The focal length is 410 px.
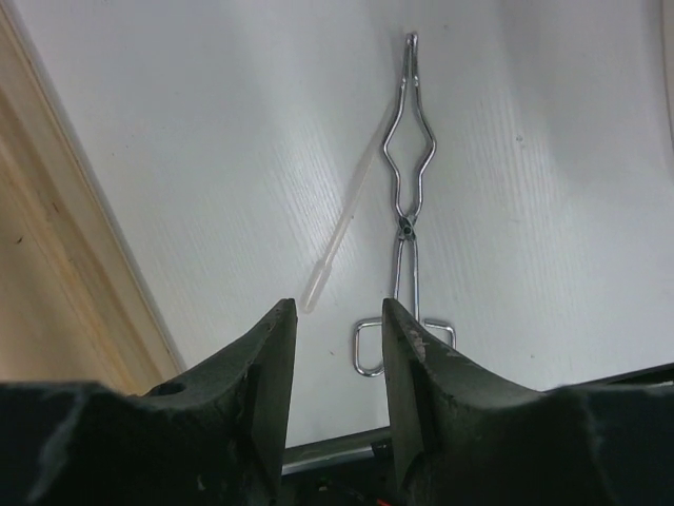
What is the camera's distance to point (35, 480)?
30 millimetres

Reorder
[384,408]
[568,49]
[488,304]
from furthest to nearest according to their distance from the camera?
[384,408] > [488,304] > [568,49]

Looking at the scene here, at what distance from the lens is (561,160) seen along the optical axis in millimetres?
261

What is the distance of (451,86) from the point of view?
0.252 metres

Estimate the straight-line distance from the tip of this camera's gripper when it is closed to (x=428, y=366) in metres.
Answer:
0.068

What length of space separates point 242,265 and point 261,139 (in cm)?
9.1

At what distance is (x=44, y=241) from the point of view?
25.2 cm

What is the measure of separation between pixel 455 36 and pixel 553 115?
78mm

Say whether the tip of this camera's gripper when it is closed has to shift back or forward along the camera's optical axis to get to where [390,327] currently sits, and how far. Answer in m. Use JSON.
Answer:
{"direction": "back", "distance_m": 0.027}

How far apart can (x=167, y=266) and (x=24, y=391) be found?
291 millimetres

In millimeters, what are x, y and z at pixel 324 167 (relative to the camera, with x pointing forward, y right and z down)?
(273, -12, -56)

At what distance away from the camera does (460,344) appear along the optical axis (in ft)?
1.007

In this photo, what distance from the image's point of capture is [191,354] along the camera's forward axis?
328 millimetres

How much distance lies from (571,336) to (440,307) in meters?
0.099

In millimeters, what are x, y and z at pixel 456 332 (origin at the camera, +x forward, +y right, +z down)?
(304, 84, 60)

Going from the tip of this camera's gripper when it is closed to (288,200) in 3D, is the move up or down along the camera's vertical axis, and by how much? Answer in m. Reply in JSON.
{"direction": "up", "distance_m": 0.054}

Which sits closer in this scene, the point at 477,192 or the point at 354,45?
the point at 354,45

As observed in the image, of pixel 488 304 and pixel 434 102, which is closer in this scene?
pixel 434 102

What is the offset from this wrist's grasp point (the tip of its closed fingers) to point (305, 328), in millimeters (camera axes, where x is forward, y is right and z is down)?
(163, -26, 39)

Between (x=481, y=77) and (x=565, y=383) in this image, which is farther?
(x=565, y=383)

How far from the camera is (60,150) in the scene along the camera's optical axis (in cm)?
26.6

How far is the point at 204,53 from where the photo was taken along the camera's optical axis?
0.256 meters

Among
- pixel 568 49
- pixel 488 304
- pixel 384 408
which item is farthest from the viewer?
pixel 384 408

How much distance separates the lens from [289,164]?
0.900 feet

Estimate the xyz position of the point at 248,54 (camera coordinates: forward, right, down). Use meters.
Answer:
(0.254, -0.059, -0.123)

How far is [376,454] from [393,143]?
0.251 meters

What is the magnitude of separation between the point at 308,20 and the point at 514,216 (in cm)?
18.1
